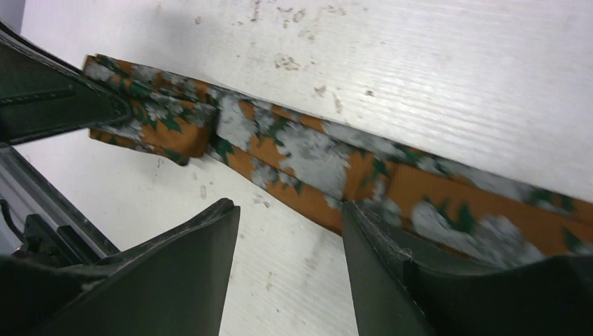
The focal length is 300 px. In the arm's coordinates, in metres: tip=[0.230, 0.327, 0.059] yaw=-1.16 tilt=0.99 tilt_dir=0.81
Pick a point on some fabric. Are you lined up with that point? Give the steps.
Fabric: pixel (503, 222)
Where the gripper would land if it went straight down: (320, 198)
Gap right in the picture ~ 0.091 m
Gap up in the picture ~ -0.006 m
Picture right, in the arm's axes = (cos(yaw), sin(yaw)) = (cos(-1.16), sin(-1.16)) = (0.399, -0.917)
Picture up, in the arm's axes = (-sin(yaw), cos(yaw)) = (0.917, 0.399)
Move = gap right * picture right + gap up * picture up = 0.091 * (0.399, -0.917) + (-0.006) * (0.917, 0.399) = (0.031, -0.086) m
Goal = tip + move = (0.230, 0.327) + (0.031, -0.086) = (0.261, 0.241) m
Distance to move = sqrt(0.031**2 + (-0.086)**2) = 0.091 m
Lined up (within 0.02 m)? 0.091 >= 0.02, so no
